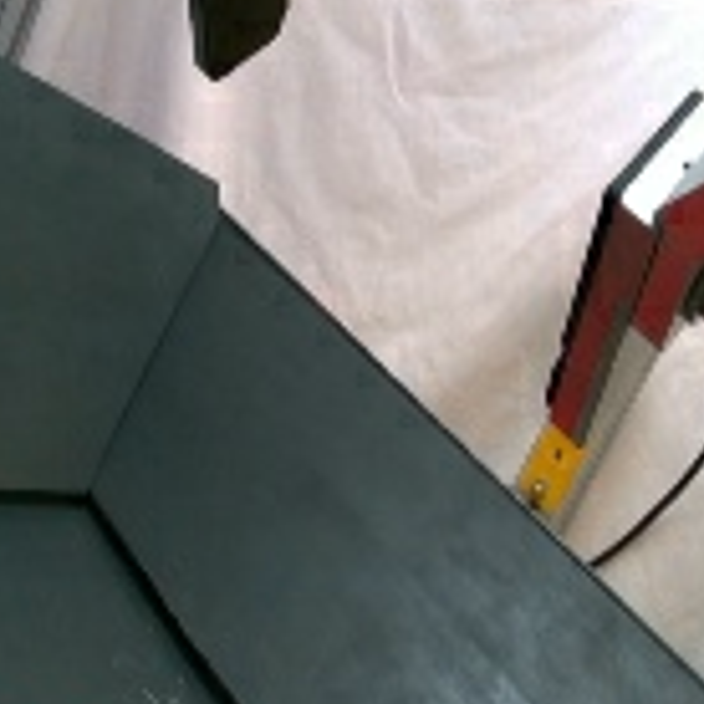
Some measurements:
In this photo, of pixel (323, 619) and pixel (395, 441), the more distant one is pixel (395, 441).
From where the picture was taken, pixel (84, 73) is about 90 cm away.
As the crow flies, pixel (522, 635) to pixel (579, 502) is 15 cm.
